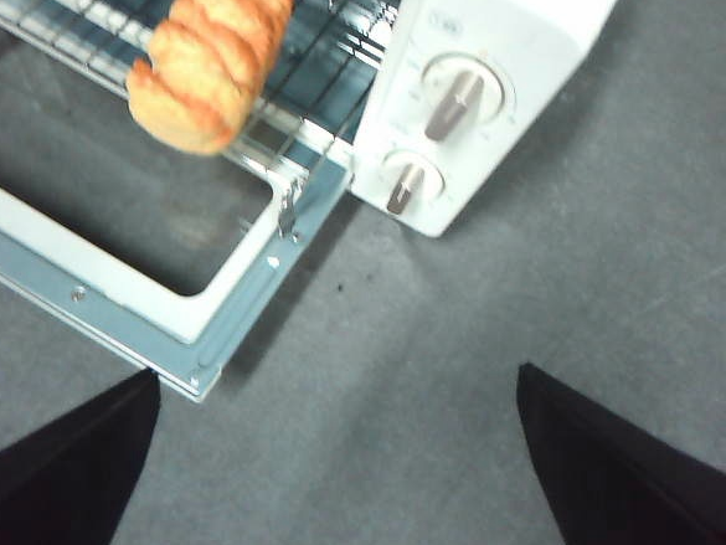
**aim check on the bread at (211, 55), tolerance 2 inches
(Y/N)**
N

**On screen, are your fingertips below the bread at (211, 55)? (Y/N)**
Y.

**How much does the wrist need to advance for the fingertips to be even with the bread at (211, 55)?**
Close to 0.183 meters.

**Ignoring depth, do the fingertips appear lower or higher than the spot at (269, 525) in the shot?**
In the shot, the fingertips appear higher than the spot at (269, 525).

